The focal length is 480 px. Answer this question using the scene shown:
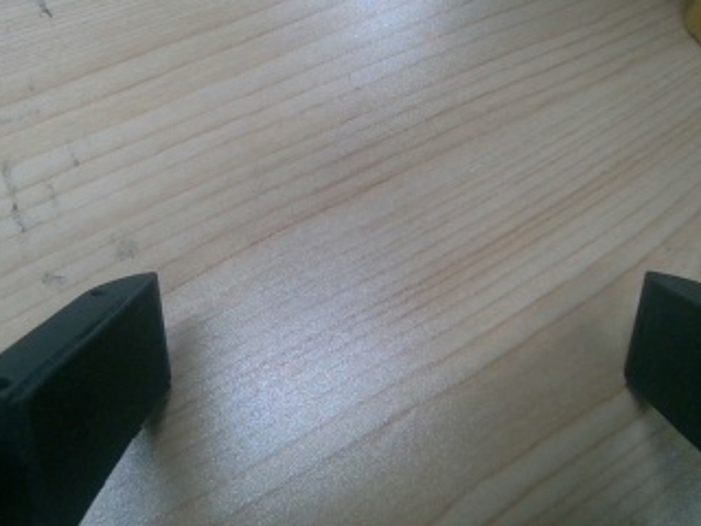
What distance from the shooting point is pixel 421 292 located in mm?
106

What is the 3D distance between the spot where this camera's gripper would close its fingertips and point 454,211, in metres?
0.026

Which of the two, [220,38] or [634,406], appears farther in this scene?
[220,38]

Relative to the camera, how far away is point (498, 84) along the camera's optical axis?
13.3cm

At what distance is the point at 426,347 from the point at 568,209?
50 mm

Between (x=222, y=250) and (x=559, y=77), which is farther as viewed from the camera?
(x=559, y=77)

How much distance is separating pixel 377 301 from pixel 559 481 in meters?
0.049

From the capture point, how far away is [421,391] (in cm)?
9.6

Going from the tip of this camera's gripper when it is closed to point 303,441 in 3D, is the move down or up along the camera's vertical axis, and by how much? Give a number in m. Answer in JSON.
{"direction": "down", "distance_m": 0.027}

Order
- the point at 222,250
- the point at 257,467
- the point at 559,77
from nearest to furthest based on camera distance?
1. the point at 257,467
2. the point at 222,250
3. the point at 559,77

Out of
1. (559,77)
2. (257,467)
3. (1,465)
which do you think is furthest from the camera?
(559,77)

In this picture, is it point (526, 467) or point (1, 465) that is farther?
point (526, 467)

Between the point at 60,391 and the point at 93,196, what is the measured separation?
7.1cm

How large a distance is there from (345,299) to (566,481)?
0.056 metres

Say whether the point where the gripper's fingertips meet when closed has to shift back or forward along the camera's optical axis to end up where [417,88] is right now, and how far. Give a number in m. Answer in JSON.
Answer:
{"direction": "forward", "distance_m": 0.019}

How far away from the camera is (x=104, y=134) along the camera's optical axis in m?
0.125

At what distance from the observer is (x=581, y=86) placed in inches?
5.23

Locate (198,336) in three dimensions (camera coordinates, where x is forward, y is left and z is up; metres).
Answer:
(0.101, 0.033, -0.016)

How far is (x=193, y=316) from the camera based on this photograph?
0.339ft

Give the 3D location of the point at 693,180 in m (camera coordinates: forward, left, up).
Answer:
(0.119, -0.086, 0.021)

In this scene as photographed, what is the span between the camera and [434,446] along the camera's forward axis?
9.2 centimetres

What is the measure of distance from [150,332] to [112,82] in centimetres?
8.8

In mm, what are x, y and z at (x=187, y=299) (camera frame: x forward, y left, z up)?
(105, 36, -8)

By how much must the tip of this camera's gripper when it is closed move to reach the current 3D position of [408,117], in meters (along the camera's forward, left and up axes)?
(0.014, -0.007, 0.047)

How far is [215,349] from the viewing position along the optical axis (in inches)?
3.95

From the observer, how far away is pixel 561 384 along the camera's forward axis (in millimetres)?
97

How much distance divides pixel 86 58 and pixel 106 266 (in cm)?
7.0
